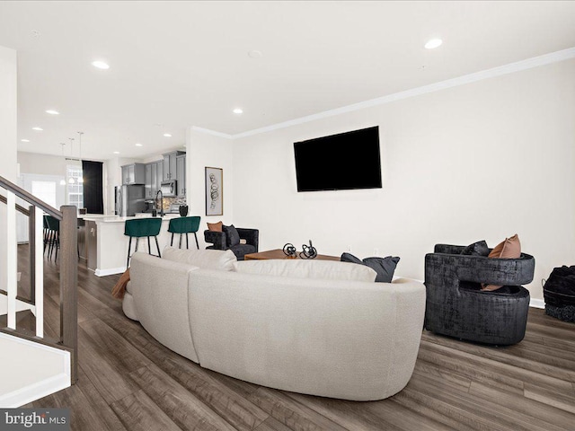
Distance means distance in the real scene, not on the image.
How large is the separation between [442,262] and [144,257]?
2.52 m

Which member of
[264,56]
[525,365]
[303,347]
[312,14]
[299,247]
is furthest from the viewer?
[299,247]

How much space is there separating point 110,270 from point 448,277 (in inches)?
193

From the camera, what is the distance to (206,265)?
2008 mm

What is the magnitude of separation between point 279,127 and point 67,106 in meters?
3.51

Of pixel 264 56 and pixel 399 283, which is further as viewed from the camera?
pixel 264 56

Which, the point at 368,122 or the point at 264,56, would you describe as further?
the point at 368,122

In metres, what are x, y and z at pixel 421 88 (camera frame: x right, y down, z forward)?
(1.84, -1.74, 3.94)

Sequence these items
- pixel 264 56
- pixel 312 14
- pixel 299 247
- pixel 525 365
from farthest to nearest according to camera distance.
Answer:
pixel 299 247
pixel 264 56
pixel 312 14
pixel 525 365

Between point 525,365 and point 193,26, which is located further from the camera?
point 193,26

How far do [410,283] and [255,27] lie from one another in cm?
249

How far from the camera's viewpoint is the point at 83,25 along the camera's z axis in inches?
99.9

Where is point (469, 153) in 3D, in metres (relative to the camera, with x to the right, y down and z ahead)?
(2.29, -0.77, 3.62)

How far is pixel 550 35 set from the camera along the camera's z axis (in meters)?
2.75

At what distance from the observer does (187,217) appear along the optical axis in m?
5.28

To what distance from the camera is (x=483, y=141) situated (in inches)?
139

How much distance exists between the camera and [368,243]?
452 cm

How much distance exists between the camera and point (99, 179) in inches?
387

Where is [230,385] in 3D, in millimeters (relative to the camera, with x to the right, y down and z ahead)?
(-357, 1064, 1801)

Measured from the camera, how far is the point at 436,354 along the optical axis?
7.29 ft

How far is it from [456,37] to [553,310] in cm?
290

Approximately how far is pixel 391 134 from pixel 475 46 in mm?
1504

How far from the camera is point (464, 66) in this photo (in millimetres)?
3357
